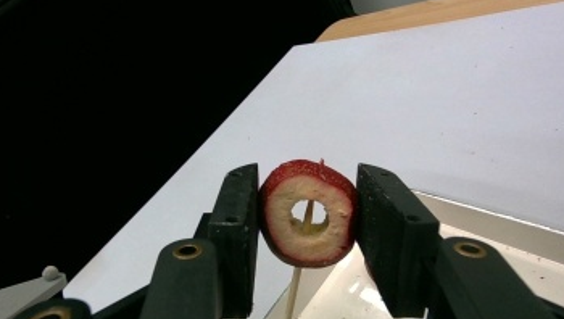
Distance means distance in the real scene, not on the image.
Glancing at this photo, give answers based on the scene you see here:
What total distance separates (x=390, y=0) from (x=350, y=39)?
980mm

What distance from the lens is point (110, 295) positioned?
15.18 inches

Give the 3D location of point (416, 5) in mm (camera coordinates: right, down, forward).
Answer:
(182, -208, 480)

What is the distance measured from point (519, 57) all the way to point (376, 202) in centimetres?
27.9

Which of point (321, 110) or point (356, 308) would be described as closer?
point (356, 308)

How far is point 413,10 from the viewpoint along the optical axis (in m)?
0.476

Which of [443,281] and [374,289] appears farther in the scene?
[374,289]

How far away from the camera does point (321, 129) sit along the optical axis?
1.235ft

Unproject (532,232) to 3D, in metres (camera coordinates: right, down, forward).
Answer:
(0.124, 0.036, 0.173)

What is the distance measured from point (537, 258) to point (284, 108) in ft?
1.099

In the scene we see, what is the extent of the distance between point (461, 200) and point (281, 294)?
0.139 m

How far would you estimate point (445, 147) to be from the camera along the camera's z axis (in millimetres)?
262

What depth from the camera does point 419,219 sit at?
0.068 meters

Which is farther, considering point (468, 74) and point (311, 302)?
point (468, 74)

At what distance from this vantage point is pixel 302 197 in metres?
0.084

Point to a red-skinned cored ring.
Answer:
[308, 215]

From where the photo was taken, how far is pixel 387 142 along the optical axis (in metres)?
0.302

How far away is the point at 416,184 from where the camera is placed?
253 millimetres
